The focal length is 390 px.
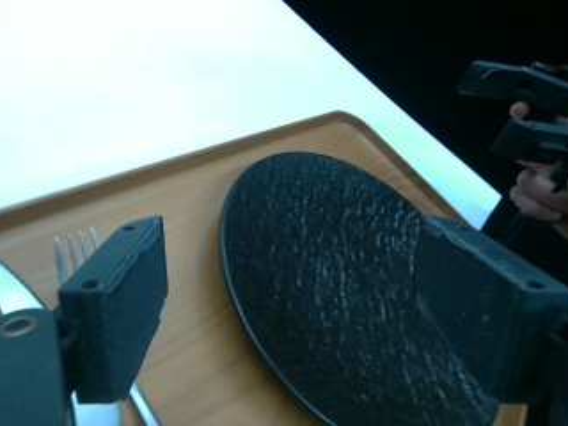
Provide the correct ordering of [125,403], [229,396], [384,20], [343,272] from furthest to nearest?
[384,20] > [343,272] > [229,396] > [125,403]

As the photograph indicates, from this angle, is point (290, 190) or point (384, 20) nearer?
point (290, 190)

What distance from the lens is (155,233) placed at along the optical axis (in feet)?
0.292

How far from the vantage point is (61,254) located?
0.580 ft

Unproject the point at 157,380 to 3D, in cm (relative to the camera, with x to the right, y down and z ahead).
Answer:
(-5.6, 7.4, 16.5)

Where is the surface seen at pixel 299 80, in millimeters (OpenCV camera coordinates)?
(17, -152, 442)

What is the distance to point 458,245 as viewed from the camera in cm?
8.6

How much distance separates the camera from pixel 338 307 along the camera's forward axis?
9.14 inches

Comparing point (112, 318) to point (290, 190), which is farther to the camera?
point (290, 190)

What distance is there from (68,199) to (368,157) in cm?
28.2

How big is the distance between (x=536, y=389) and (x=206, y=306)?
155mm

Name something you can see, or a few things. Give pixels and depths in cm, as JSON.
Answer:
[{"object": "knife", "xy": [2, 283], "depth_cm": 15.4}, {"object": "plate", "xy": [327, 267], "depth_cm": 25.0}]

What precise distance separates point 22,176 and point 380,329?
0.727ft

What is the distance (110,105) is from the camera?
0.263 meters

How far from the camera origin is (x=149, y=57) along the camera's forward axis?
0.324 m

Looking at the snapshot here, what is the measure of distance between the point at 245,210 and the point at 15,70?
178 mm

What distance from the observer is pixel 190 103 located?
0.312 m

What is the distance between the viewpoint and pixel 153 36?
1.146 feet
